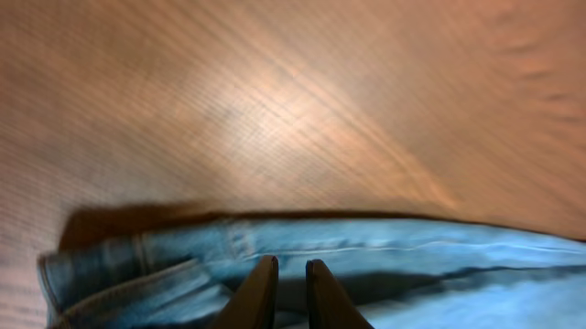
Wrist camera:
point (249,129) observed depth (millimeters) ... 161
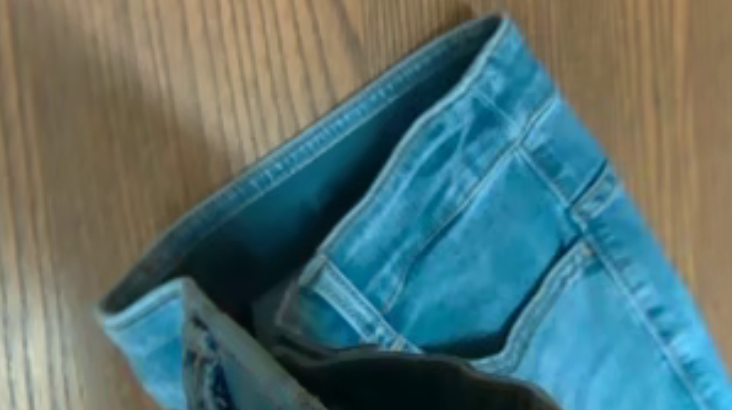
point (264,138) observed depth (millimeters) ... 296
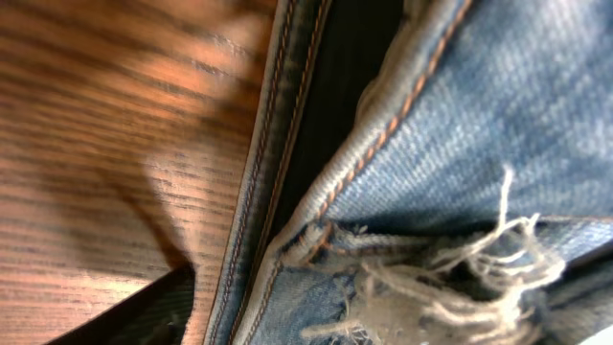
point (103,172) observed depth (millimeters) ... 70
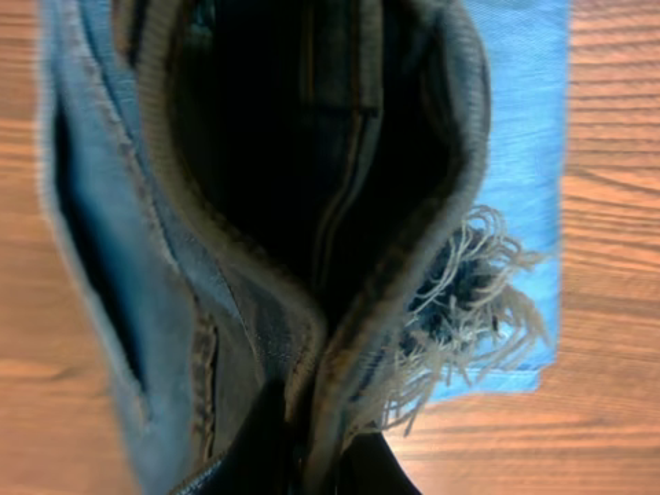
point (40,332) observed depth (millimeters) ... 284
